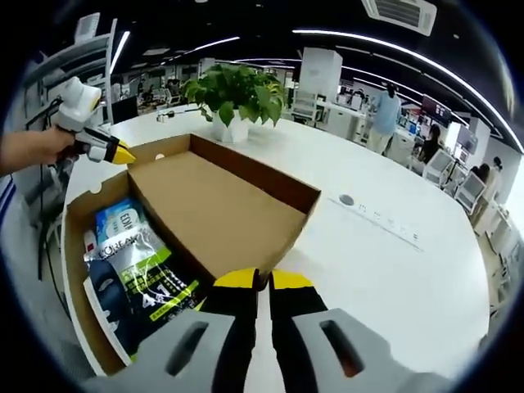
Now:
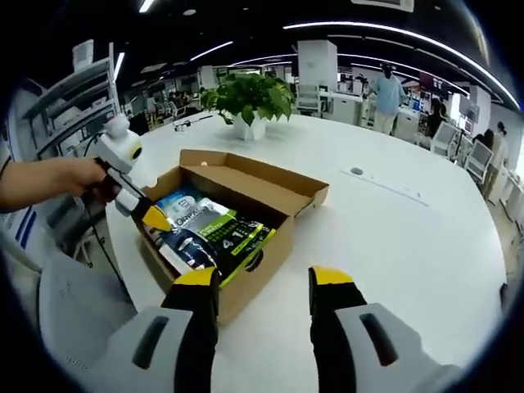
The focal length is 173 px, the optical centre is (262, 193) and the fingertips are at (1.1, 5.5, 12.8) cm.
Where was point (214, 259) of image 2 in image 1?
[129, 319]
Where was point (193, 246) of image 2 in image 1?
[112, 291]
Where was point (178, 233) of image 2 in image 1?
[103, 266]
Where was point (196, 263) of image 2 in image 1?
[112, 316]
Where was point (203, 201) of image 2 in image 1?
[141, 226]
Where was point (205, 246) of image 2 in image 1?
[123, 297]
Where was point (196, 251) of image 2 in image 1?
[115, 301]
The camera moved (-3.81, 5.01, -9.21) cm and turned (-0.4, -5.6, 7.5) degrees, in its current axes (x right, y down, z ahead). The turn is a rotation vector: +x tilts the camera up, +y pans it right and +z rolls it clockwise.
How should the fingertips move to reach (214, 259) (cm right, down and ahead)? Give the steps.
Match in image 1: (129, 319)
Lens distortion: too large to triangulate
Depth by eye ≈ 19.4 cm
Right of the camera ≈ -5.9 cm
Down from the camera ≈ 8.0 cm
Offset = (right, down, depth) - fingertips = (-5.9, 8.0, 19.4) - (1.1, 5.5, 12.8) = (-7.0, 2.5, 6.6) cm
Between the fingers? no
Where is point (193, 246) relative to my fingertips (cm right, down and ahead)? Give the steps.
Match in image 1: (112, 291)
Lens distortion: too large to triangulate
Depth by eye ≈ 21.0 cm
Right of the camera ≈ -9.2 cm
Down from the camera ≈ 7.0 cm
Offset = (right, down, depth) - fingertips = (-9.2, 7.0, 21.0) - (1.1, 5.5, 12.8) = (-10.3, 1.5, 8.2) cm
Between the fingers? no
